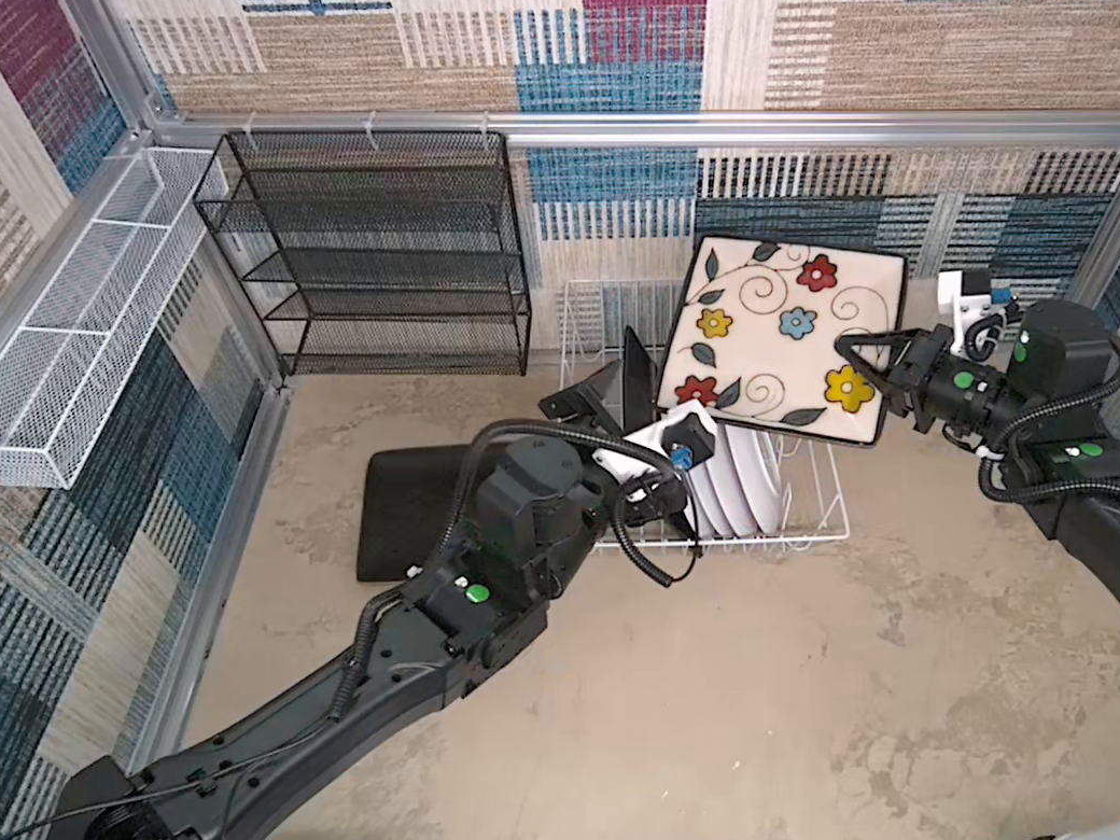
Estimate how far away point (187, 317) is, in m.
1.049
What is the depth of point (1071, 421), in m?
0.613
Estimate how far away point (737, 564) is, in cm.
100.4
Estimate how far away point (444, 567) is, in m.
0.571
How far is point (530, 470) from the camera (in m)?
0.542
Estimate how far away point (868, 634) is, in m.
0.948
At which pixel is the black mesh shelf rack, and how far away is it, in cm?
(372, 252), 111.7 cm
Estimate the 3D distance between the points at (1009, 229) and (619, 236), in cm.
53.1
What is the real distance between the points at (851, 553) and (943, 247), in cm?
45.8
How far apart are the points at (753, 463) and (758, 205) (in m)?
0.371
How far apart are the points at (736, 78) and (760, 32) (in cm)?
5.6
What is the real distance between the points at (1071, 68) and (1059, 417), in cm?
54.7
